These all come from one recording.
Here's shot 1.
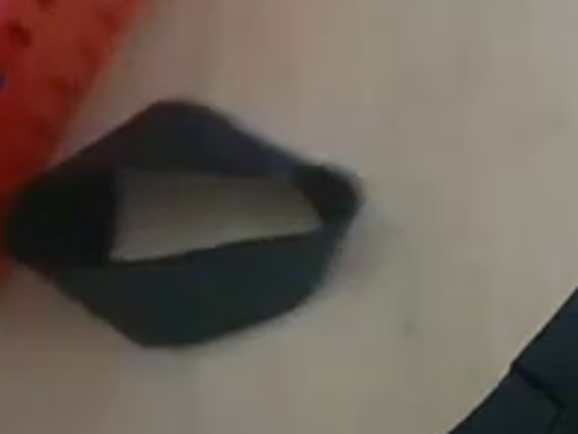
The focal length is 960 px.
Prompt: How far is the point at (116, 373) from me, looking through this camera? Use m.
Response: 0.174

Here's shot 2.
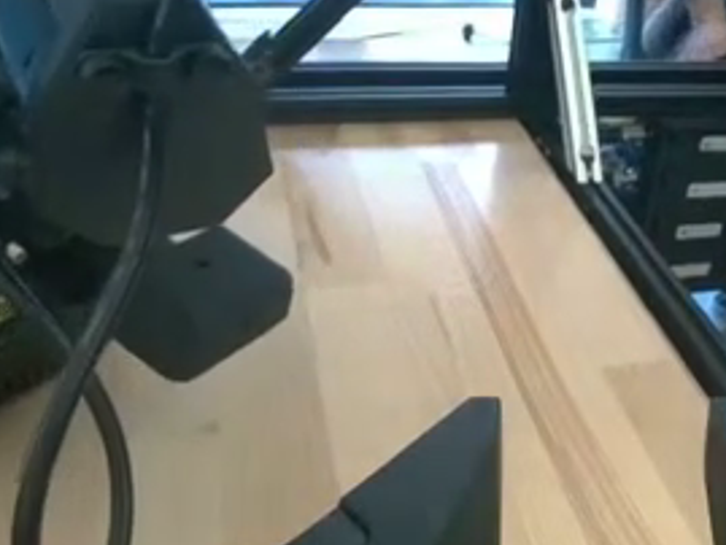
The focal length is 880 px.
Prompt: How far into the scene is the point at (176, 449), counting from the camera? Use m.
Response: 0.391

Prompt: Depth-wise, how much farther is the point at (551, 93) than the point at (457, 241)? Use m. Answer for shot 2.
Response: 0.122

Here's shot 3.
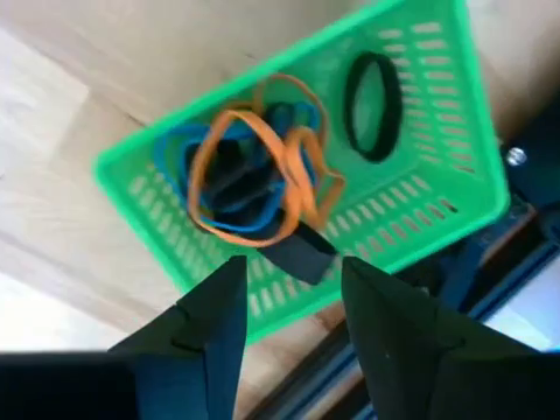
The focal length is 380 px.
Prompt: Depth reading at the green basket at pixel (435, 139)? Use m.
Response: 0.198

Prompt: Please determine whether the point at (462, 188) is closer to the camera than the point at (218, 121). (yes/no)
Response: no

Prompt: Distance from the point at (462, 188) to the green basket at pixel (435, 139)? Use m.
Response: 0.028

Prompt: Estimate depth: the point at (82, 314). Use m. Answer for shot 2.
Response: 0.337

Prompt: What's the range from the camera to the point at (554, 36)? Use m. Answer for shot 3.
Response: 0.214

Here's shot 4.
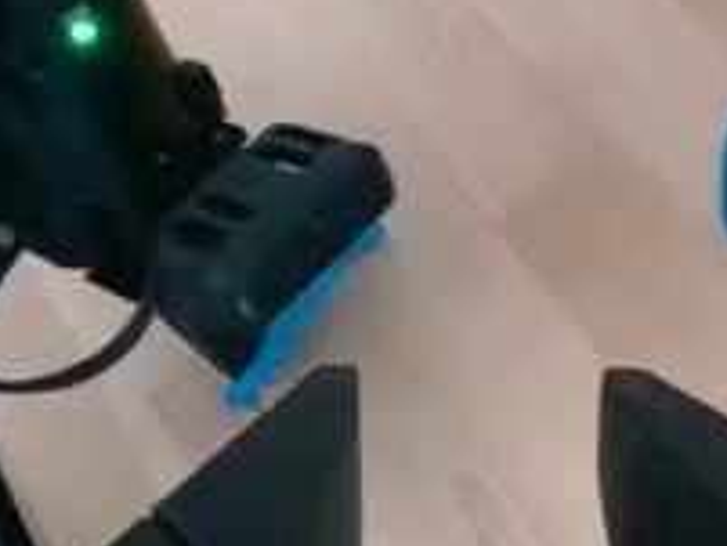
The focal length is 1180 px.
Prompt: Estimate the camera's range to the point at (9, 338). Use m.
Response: 0.451

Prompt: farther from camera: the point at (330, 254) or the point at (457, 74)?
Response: point at (457, 74)

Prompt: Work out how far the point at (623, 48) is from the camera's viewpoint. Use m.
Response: 0.373

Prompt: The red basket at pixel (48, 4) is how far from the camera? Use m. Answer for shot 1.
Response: 0.151

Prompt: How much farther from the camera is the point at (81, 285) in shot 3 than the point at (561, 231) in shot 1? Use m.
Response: 0.055

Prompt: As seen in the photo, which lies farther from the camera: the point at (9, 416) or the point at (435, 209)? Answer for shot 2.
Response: point at (435, 209)

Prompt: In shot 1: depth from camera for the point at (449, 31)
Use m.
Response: 0.178

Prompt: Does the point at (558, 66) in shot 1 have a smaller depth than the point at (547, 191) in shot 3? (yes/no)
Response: yes

